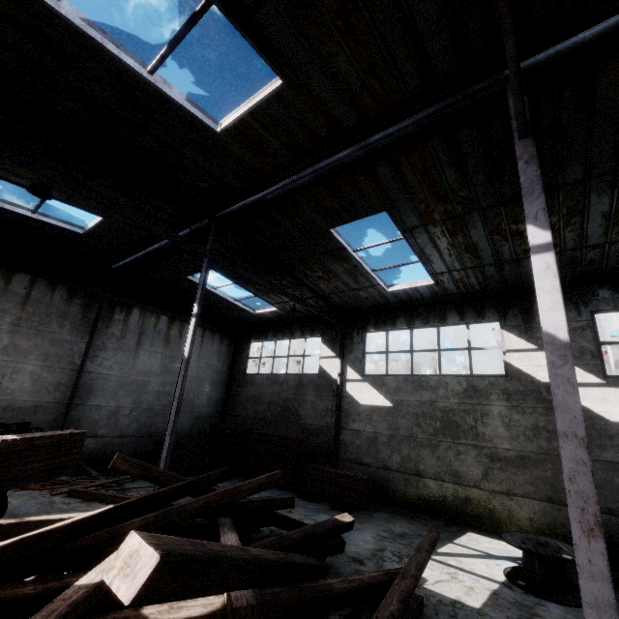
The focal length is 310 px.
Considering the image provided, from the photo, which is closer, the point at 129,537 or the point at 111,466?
the point at 129,537

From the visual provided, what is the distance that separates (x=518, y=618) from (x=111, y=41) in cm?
1188

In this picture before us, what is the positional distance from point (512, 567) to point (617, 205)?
886cm

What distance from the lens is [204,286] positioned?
29.8 feet

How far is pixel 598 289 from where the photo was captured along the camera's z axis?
9859 millimetres

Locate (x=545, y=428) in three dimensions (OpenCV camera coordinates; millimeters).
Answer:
(7324, 3715, 9625)

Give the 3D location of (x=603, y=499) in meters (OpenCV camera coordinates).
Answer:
(8.02, 5.19, 8.45)

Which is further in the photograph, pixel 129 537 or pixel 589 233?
pixel 589 233

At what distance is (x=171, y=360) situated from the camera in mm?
16531

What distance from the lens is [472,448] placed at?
10617 mm

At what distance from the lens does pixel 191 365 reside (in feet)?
57.2

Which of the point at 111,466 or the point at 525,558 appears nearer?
the point at 111,466

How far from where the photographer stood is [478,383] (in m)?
11.1

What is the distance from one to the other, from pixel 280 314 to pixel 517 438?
11674 millimetres

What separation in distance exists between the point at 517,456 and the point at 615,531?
98.4 inches

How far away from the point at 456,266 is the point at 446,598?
339 inches

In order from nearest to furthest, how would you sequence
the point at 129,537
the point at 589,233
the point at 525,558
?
the point at 129,537 → the point at 525,558 → the point at 589,233

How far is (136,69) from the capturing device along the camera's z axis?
5.27 meters

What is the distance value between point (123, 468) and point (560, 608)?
854cm

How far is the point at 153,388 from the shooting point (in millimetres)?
15602

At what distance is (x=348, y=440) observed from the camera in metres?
13.4

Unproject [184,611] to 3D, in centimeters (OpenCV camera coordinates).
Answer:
(-136, 328, 336)

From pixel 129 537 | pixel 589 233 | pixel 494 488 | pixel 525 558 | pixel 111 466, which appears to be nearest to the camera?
pixel 129 537
